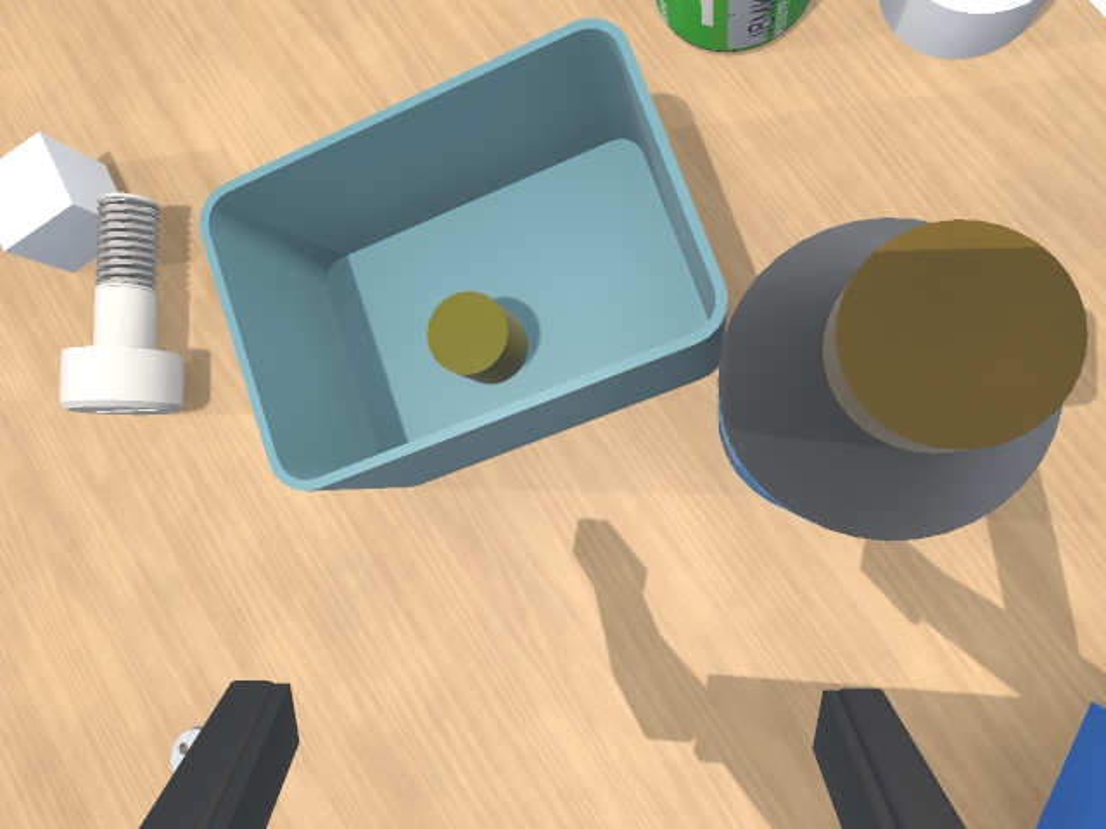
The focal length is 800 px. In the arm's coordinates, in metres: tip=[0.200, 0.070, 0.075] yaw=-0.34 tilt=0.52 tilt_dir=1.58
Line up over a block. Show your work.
Block: at (50, 202)
Spot straight below the gripper: (642, 586)
Gap right in the image ≈ -0.202 m
Gap up in the image ≈ 0.127 m
Image right, in the arm's axes = (cos(yaw), sin(yaw)) = (cos(-0.34), sin(-0.34)) = (0.943, -0.333)
Image up, in the arm's axes = (-sin(yaw), cos(yaw)) = (0.333, 0.943)
Move = gap right × image right + gap up × image up = -0.202 × (0.943, -0.333) + 0.127 × (0.333, 0.943) = (-0.148, 0.187) m
New position = tip + move = (0.200, 0.070) + (-0.148, 0.187) = (0.052, 0.257) m
Length of the move = √((-0.148)² + 0.187²) = 0.238 m
Lined up before moving (within 0.02 m)? 0.238 ≥ 0.02, so no
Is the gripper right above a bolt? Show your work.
Bolt: at (123, 322)
Spot straight below the gripper: (642, 586)
Gap right in the image ≈ -0.174 m
Gap up in the image ≈ 0.086 m
Image right, in the arm's axes = (cos(yaw), sin(yaw)) = (cos(-0.34), sin(-0.34)) = (0.943, -0.333)
Image up, in the arm's axes = (-sin(yaw), cos(yaw)) = (0.333, 0.943)
Move = gap right × image right + gap up × image up = -0.174 × (0.943, -0.333) + 0.086 × (0.333, 0.943) = (-0.135, 0.139) m
New position = tip + move = (0.200, 0.070) + (-0.135, 0.139) = (0.065, 0.209) m
Length of the move = √((-0.135)² + 0.139²) = 0.194 m
Lined up (within 0.02 m)? 0.194 ≥ 0.02, so no
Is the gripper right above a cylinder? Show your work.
Cylinder: at (477, 339)
Spot straight below the gripper: (642, 586)
Gap right in the image ≈ -0.047 m
Gap up in the image ≈ 0.077 m
Image right, in the arm's axes = (cos(yaw), sin(yaw)) = (cos(-0.34), sin(-0.34)) = (0.943, -0.333)
Image up, in the arm's axes = (-sin(yaw), cos(yaw)) = (0.333, 0.943)
Move = gap right × image right + gap up × image up = -0.047 × (0.943, -0.333) + 0.077 × (0.333, 0.943) = (-0.019, 0.088) m
New position = tip + move = (0.200, 0.070) + (-0.019, 0.088) = (0.181, 0.158) m
Length of the move = √((-0.019)² + 0.088²) = 0.090 m
Lined up (within 0.02 m)? 0.090 ≥ 0.02, so no
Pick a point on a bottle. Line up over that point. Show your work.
Bottle: at (902, 372)
Spot straight below the gripper: (642, 586)
Gap right in the image ≈ 0.047 m
Gap up in the image ≈ 0.050 m
Image right, in the arm's axes = (cos(yaw), sin(yaw)) = (cos(-0.34), sin(-0.34)) = (0.943, -0.333)
Image up, in the arm's axes = (-sin(yaw), cos(yaw)) = (0.333, 0.943)
Move = gap right × image right + gap up × image up = 0.047 × (0.943, -0.333) + 0.050 × (0.333, 0.943) = (0.061, 0.031) m
New position = tip + move = (0.200, 0.070) + (0.061, 0.031) = (0.261, 0.101) m
Length of the move = √(0.061² + 0.031²) = 0.068 m
Lined up before moving (within 0.02 m)? 0.068 ≥ 0.02, so no
